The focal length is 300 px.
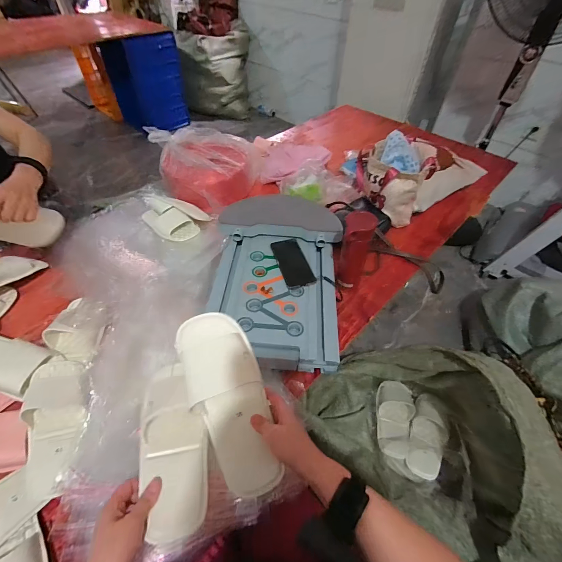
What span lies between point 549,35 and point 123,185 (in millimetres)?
2387

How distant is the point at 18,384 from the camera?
22.84 inches

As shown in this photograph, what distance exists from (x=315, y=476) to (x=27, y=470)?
0.483 m

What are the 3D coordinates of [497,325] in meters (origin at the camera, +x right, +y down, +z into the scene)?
(0.893, 0.186, 1.230)

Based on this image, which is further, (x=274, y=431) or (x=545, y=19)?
(x=545, y=19)

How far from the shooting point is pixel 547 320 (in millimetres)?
1125

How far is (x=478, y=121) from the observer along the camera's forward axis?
1.877 m

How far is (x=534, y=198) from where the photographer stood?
2.157m

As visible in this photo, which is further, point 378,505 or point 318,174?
point 318,174

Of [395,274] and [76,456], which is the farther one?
[395,274]

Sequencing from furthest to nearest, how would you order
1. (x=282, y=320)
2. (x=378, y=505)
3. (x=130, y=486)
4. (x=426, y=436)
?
(x=426, y=436)
(x=282, y=320)
(x=130, y=486)
(x=378, y=505)

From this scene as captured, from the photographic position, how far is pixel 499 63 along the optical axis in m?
1.641

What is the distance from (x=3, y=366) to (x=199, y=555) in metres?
0.508

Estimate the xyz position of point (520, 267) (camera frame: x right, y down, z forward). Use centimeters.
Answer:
(136.0, -7.7, 169.2)

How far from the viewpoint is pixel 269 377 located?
0.627 m

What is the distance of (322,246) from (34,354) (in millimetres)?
703

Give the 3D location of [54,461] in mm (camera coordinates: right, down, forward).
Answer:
(-393, 312, 516)

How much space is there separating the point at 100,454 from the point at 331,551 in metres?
0.391

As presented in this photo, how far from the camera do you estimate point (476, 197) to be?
1.237m

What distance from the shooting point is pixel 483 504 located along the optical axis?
0.707m

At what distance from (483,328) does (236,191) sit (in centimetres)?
120.7

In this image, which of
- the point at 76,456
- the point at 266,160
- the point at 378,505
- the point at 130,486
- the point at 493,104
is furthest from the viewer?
the point at 493,104

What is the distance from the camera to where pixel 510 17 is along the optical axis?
4.060ft
